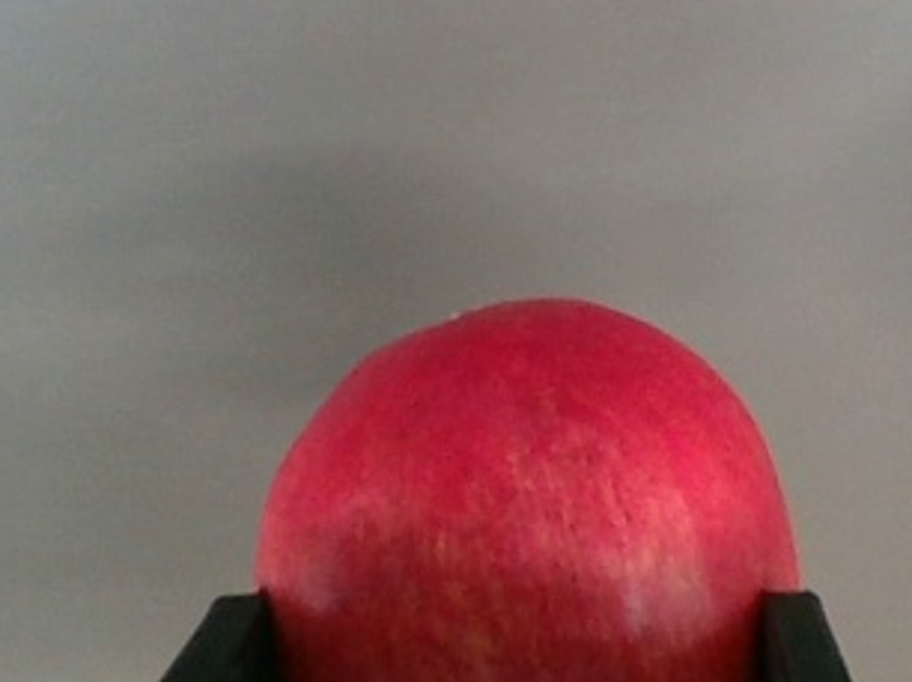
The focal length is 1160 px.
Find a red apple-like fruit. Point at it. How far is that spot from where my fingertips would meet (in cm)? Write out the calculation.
Where the fingertips would meet: at (518, 638), depth ≈ 16.4 cm
Red apple-like fruit: at (523, 549), depth ≈ 13.6 cm
Ahead = object depth − fingertip depth = 13.6 − 16.4 = -2.8 cm
Right of the fingertips ≈ 0.2 cm
Down from the fingertips ≈ -2.1 cm
Total distance = √(ahead² + right² + down²) = √((-2.8)² + 0.2² + (-2.1)²) = 3.5 cm
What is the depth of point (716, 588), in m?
0.142
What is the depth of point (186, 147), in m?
0.335
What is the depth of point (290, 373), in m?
0.359
